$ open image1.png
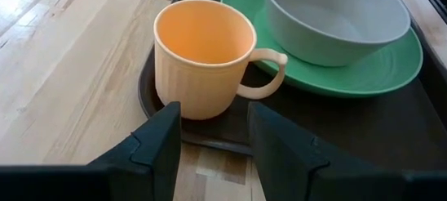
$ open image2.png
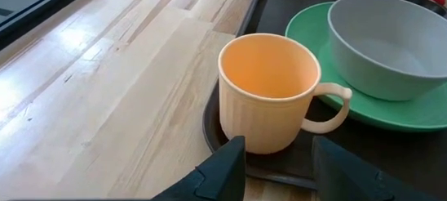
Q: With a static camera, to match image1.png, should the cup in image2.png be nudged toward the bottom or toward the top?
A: toward the top
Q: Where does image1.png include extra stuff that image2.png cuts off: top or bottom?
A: bottom
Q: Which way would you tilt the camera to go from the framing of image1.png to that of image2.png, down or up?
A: up
